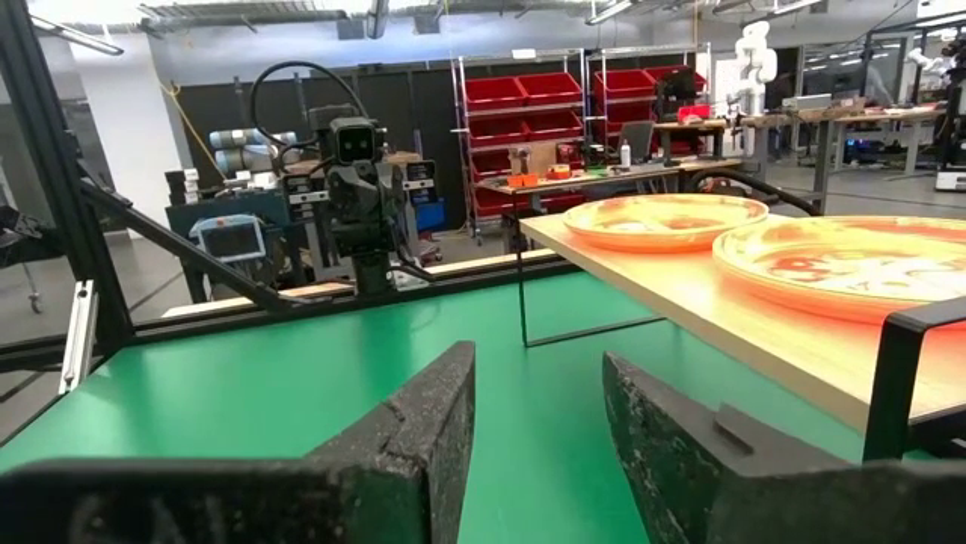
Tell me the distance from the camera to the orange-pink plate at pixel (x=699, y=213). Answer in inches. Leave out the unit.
15.7
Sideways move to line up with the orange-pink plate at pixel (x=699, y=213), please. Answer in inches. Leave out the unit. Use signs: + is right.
6.5
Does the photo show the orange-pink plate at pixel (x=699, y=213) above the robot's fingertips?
yes
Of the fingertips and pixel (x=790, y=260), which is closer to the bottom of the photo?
the fingertips
